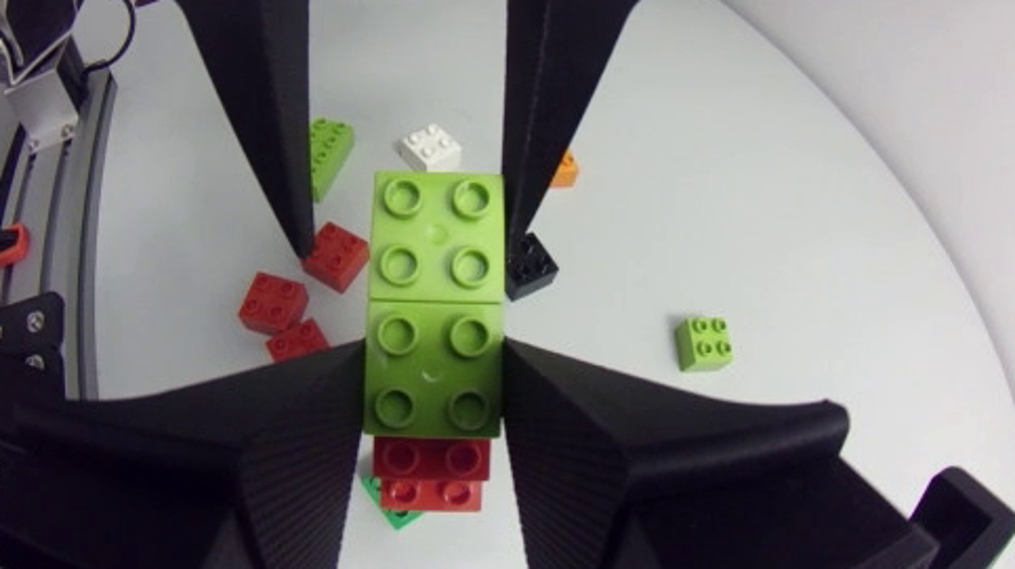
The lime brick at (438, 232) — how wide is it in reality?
3.2 cm.
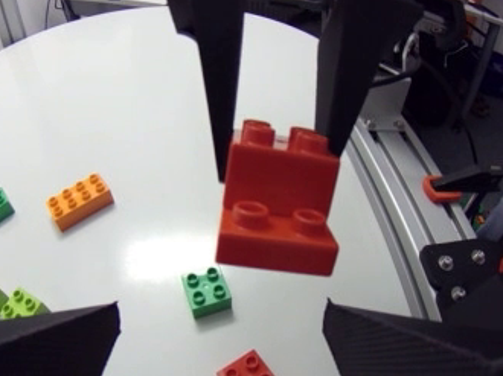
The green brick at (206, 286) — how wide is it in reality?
3.0 cm.
